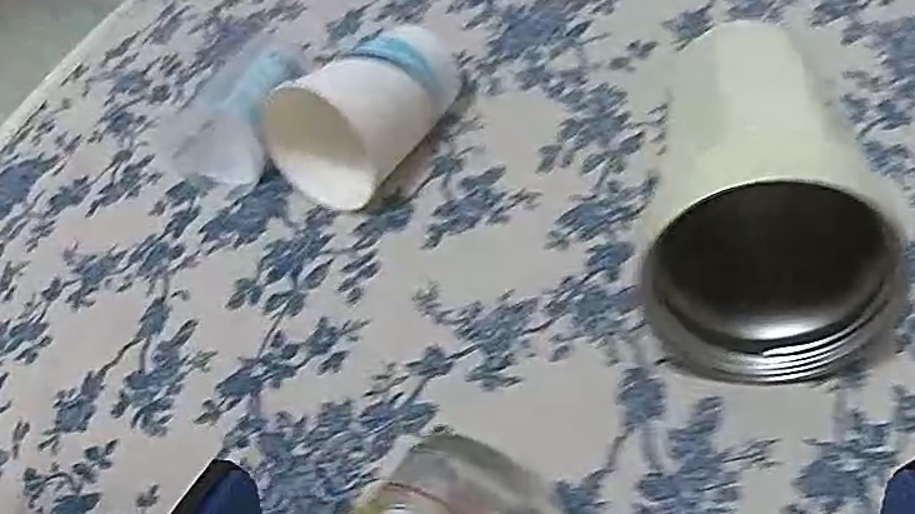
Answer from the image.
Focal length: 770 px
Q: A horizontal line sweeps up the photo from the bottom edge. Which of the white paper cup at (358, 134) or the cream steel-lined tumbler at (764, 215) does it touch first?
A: the cream steel-lined tumbler
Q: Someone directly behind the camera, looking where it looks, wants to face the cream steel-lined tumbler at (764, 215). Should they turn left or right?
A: right
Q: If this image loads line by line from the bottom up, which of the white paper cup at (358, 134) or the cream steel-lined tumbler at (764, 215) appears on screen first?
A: the cream steel-lined tumbler
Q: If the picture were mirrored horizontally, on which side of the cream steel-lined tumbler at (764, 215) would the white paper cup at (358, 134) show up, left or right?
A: right
